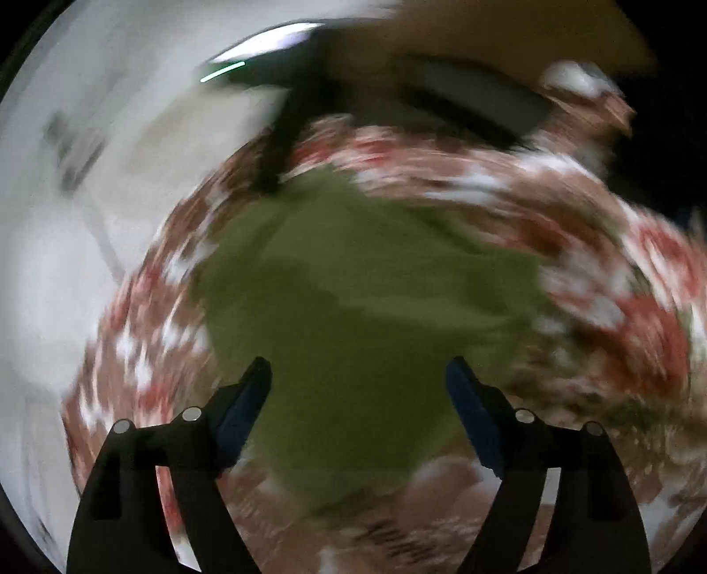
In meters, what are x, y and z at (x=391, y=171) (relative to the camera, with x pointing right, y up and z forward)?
(0.058, 0.214, 0.450)

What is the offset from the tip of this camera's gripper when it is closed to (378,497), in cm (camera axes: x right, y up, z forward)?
(1.7, -14.5, 5.7)

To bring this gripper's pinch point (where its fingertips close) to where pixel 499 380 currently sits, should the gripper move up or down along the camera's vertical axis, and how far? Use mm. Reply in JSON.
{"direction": "down", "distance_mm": 42}

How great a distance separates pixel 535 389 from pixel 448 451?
93 millimetres

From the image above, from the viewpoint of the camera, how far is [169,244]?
60.5 centimetres

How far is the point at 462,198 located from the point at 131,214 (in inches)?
32.44

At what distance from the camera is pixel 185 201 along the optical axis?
619mm

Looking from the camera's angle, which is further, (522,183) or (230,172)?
(230,172)

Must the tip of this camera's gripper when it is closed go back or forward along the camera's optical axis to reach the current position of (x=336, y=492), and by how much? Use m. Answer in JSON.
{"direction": "forward", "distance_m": 0.067}

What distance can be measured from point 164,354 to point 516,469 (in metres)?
0.576

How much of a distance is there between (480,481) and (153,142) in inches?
36.25

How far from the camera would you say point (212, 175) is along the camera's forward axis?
2.034ft

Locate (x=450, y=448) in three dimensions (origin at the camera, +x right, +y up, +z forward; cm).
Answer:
(7.7, -13.2, 19.2)

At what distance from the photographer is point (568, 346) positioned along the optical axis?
0.195m

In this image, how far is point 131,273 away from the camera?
605 millimetres

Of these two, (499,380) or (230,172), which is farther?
(230,172)

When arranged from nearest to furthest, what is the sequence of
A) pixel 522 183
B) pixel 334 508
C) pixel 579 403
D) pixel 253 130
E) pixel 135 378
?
pixel 579 403 < pixel 334 508 < pixel 522 183 < pixel 135 378 < pixel 253 130

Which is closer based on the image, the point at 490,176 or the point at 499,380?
the point at 499,380

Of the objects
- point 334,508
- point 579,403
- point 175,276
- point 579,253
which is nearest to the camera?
point 579,403

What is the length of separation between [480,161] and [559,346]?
1.087 ft

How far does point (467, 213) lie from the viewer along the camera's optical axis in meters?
0.333

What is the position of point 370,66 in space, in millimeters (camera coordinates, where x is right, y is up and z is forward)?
(5, 111, 100)

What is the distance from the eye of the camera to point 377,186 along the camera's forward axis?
1.446 ft

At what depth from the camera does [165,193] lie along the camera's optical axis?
23.30 inches

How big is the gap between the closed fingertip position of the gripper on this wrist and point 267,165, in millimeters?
130

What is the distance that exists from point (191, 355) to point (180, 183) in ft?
1.701

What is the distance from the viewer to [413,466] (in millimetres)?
192
